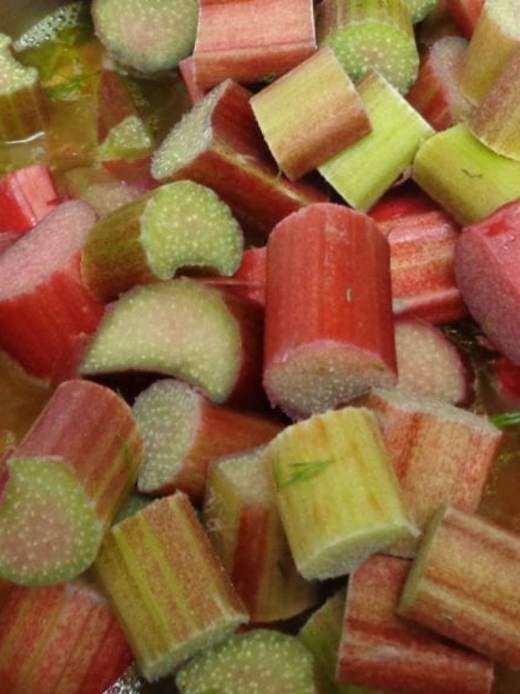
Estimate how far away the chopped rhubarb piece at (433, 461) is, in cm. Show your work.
Edge pixels: (421, 397), (421, 530)
Actual span ≈ 2.2 cm
Span in pixels = 530 − 397 = 133 px
Focal length ≈ 1150 px
Distance from the camera = focal length × actual span ÷ span in pixels = 1150 × 2.2 ÷ 133 = 19.0 cm
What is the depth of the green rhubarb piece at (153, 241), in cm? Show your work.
Edge pixels: (81, 260), (241, 226)
Actual span ≈ 3.0 cm
Span in pixels = √((241 − 81)² + (260 − 226)²) = 164 px
Distance from the camera = focal length × actual span ÷ span in pixels = 1150 × 3.0 ÷ 164 = 21.0 cm
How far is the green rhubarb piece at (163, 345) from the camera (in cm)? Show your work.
Edge pixels: (90, 339), (243, 371)
Actual span ≈ 2.7 cm
Span in pixels = √((243 − 90)² + (371 − 339)²) = 156 px
Distance from the camera = focal length × actual span ÷ span in pixels = 1150 × 2.7 ÷ 156 = 19.9 cm
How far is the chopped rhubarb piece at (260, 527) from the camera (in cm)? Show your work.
Edge pixels: (224, 457), (284, 622)
Actual span ≈ 2.9 cm
Span in pixels = √((284 − 224)² + (622 − 457)²) = 176 px
Distance from the camera = focal length × actual span ÷ span in pixels = 1150 × 2.9 ÷ 176 = 18.9 cm
